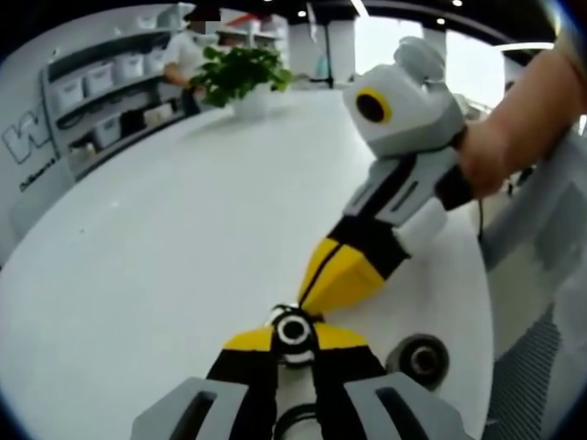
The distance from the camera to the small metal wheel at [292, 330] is 11.8 cm.
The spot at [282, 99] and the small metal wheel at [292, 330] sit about 121.4 cm from each other.
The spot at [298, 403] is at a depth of 9.6 cm.
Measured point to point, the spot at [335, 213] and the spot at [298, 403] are 18.8 cm apart.
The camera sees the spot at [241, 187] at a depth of 30.0 cm.
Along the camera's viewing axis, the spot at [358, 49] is 351.8 cm out.
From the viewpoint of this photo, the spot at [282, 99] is 107.4 cm away.
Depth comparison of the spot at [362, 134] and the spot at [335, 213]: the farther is the spot at [335, 213].
